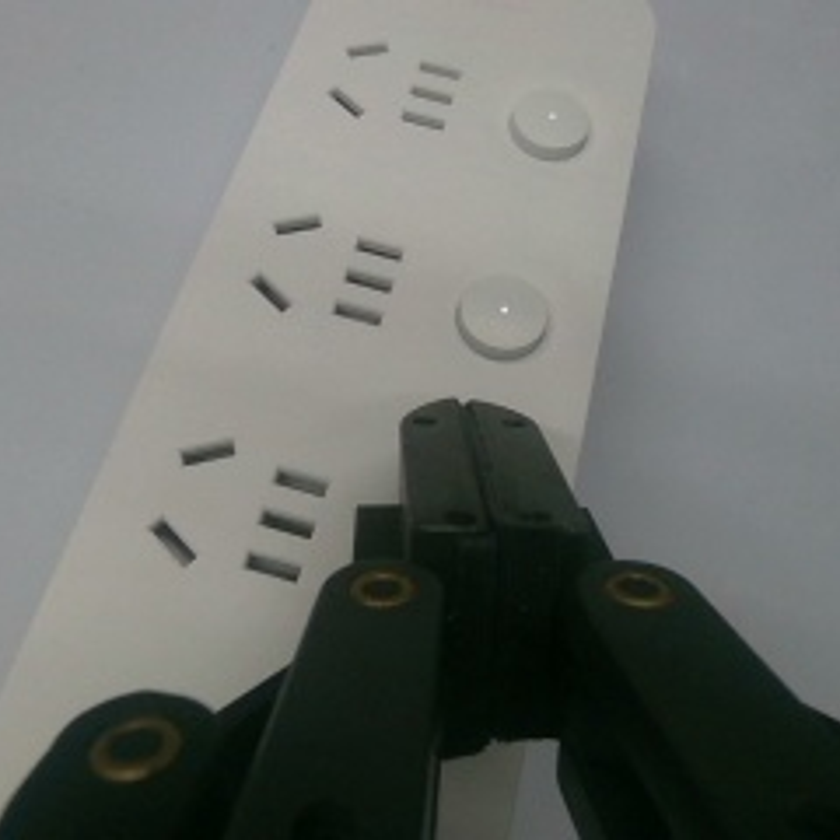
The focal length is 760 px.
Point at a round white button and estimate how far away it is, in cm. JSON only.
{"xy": [505, 306], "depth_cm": 12.0}
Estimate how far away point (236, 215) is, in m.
0.127
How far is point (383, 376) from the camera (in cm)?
11.7
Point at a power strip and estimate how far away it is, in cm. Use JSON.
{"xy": [397, 288], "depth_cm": 12.3}
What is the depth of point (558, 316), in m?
0.122
